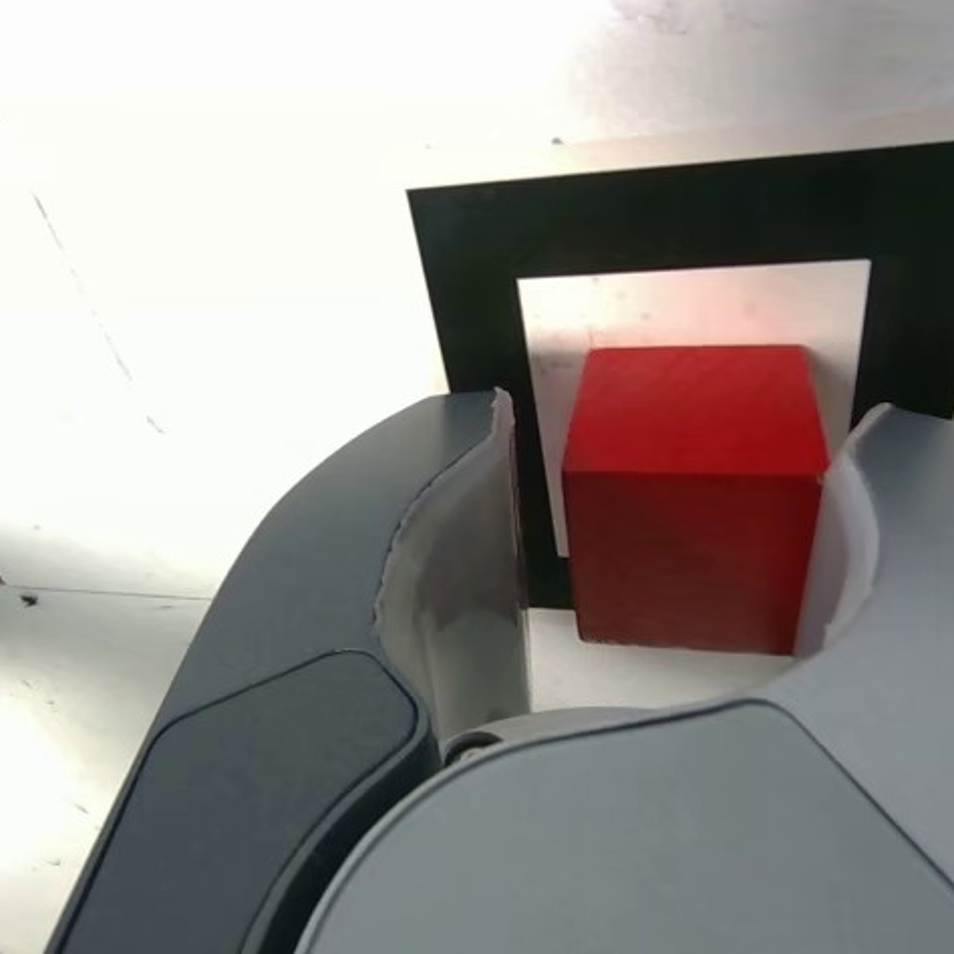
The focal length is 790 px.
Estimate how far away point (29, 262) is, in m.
0.168
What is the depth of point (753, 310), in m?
0.141
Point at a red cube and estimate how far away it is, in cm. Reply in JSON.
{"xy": [695, 461], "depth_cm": 12.0}
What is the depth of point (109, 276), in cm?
16.6
